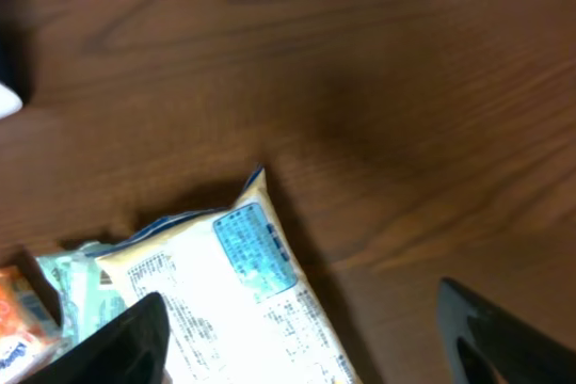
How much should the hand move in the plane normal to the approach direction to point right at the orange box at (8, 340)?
7.9 inches left / 4.9 inches down
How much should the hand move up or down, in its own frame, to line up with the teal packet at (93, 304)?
4.0 inches down
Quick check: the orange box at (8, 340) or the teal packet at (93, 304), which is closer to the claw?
the teal packet
